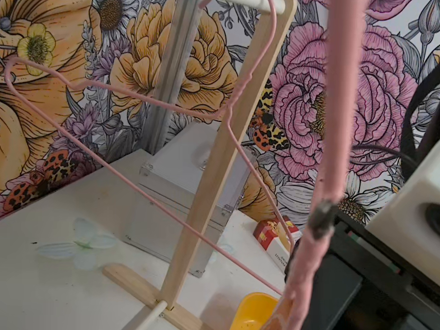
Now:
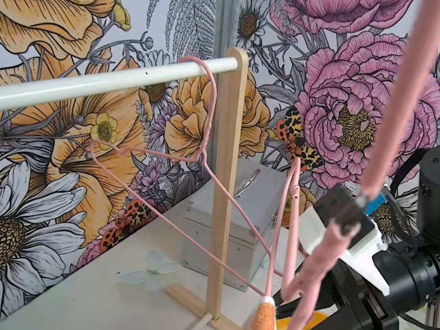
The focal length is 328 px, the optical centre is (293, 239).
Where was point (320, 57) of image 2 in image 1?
[306, 31]
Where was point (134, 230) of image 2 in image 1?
[52, 189]
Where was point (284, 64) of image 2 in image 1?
hidden
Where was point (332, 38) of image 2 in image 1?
[323, 14]
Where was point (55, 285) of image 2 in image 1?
out of view
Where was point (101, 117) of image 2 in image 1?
[36, 29]
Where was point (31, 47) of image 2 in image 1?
out of view
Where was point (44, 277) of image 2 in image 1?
out of view
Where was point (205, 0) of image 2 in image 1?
out of view
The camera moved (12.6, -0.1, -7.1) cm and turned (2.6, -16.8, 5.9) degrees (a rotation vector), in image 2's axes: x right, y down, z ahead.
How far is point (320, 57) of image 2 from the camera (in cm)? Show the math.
In image 1: (306, 31)
Lens distortion: small, but non-square pixels can throw off triangulation
Depth by eye ≈ 74.0 cm
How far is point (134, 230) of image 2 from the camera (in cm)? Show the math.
In image 1: (52, 189)
Lens distortion: small
With the camera's turn undone = (52, 189) rotated by (-2.6, 16.8, -5.9) degrees = (175, 227)
Shift in x = 175 - 134 = 41 px
Pixels from centre = 175 - 293 = -118 px
Depth = (focal length · move right - pixels from centre · move ahead) / shift = (328 · 12.6 - (-118) · (-7.1)) / 41 = (4132.8 - 837.8) / 41 = 3295 / 41 = 80.4 cm
